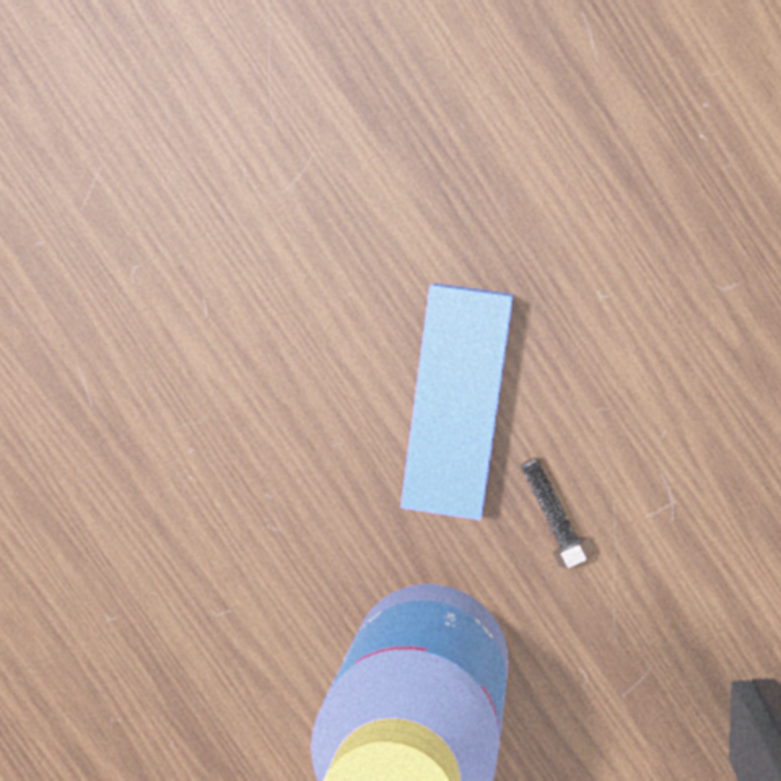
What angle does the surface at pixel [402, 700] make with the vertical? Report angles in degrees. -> 27°
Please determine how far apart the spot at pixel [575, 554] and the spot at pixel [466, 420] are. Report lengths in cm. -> 4.8 cm
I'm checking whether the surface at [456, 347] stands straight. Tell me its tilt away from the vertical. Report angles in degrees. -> 90°
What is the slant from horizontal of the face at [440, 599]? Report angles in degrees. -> 90°
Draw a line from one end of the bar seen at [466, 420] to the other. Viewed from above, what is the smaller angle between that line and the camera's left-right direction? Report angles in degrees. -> 83°
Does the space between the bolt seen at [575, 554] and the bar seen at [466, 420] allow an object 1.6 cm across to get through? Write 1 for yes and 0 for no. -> 0
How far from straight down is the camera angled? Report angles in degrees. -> 11°
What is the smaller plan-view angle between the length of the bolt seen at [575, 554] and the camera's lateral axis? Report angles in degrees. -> 63°
